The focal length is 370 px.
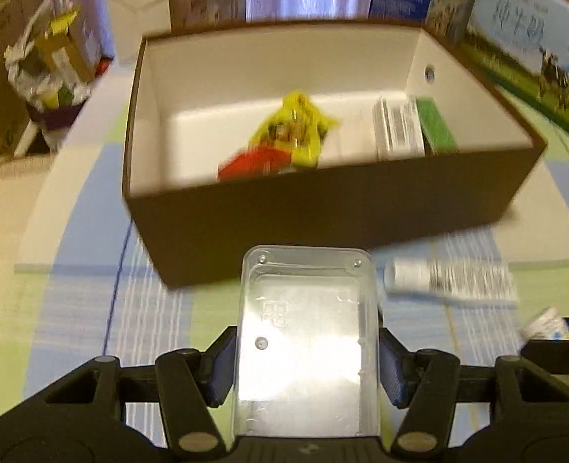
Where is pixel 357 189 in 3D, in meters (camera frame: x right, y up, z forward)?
(0.050, 0.029, 0.250)

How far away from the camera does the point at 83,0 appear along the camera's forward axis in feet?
3.750

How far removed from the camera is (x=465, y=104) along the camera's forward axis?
0.365 meters

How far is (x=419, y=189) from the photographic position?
0.267 metres

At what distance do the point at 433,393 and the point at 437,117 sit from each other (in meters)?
0.358

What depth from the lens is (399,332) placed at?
11.26 inches

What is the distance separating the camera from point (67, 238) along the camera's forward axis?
0.327 m

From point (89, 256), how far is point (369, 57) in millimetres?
393

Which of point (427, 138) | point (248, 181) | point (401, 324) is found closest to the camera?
point (248, 181)

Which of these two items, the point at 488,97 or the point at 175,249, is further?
the point at 488,97

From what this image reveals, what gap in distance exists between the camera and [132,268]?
31.4 cm

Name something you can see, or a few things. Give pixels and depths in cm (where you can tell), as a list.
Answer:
- yellow packet [296, 130]: 39.6 cm
- checked tablecloth [83, 238]: 32.8 cm
- open brown box [318, 223]: 27.2 cm
- white tube [451, 275]: 30.5 cm
- clear plastic container [306, 343]

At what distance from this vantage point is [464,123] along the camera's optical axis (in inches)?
14.76

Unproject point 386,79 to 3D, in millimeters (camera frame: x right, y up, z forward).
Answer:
(136, 207, 463)

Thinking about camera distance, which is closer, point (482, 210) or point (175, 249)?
point (175, 249)

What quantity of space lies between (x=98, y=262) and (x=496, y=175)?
1.185 feet

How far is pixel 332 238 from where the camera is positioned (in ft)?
0.961

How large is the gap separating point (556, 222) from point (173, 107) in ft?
1.600
